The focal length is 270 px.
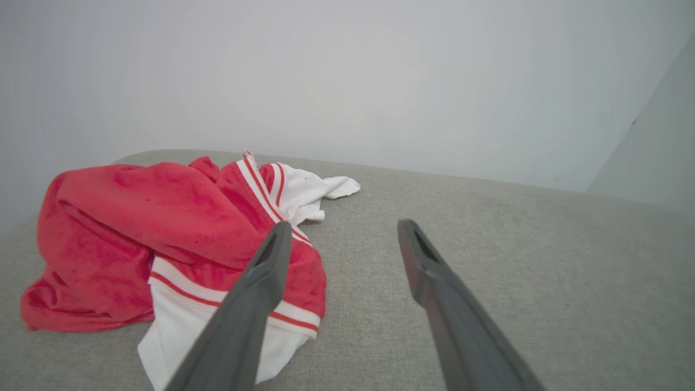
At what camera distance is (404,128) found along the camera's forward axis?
591 millimetres

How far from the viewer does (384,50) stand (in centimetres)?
50.7

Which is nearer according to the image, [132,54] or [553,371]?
[553,371]

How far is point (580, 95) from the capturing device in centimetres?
56.9

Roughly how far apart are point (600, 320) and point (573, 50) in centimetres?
54.7

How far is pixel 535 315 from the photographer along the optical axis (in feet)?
0.75

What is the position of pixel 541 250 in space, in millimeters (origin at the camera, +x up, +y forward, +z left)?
(-70, 300, -223)

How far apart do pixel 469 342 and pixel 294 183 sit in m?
0.26

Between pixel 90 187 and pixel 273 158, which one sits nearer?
pixel 90 187

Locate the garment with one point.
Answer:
(140,238)

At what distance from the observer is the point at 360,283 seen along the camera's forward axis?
24.0 centimetres

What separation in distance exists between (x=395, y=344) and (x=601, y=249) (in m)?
0.30

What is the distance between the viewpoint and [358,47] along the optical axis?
0.50m

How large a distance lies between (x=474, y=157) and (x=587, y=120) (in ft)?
0.88

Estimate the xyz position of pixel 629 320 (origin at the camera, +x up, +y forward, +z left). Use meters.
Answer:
(-0.122, 0.232, -0.264)

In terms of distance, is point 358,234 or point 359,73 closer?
point 358,234

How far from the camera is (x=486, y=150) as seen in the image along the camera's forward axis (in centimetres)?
62.9

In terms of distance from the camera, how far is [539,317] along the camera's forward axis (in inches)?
8.96
